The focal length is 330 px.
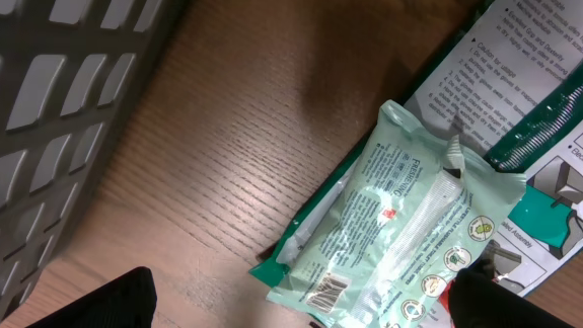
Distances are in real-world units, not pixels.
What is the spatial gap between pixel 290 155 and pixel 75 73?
114 mm

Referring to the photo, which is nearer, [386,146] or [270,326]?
[386,146]

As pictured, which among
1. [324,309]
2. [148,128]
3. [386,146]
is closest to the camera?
[386,146]

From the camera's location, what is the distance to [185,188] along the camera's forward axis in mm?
215

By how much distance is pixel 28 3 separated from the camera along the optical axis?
83 millimetres

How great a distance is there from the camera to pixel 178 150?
20.9cm

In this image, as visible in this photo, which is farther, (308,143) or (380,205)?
(308,143)

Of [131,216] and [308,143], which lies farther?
[131,216]

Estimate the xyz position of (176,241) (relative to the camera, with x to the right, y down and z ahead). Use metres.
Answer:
(-0.078, 0.053, 0.226)

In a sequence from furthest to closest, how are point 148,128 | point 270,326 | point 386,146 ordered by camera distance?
point 270,326, point 148,128, point 386,146

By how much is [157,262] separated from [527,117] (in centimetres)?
24.3

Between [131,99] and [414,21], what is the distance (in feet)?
0.526

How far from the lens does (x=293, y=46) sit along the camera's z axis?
0.599ft

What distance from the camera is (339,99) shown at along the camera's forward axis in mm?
186

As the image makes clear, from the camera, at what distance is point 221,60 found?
0.191 metres

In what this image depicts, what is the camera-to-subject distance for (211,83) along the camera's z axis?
0.195m

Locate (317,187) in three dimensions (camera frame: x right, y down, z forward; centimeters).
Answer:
(1.6, 1.4, 20.0)

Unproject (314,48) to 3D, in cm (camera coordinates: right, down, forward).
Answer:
(1.3, -6.4, 18.1)

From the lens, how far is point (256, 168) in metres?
0.204

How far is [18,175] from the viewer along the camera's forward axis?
12.0 cm

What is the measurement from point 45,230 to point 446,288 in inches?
8.26

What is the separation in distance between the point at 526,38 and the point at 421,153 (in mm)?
74

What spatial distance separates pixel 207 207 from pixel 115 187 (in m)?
0.065
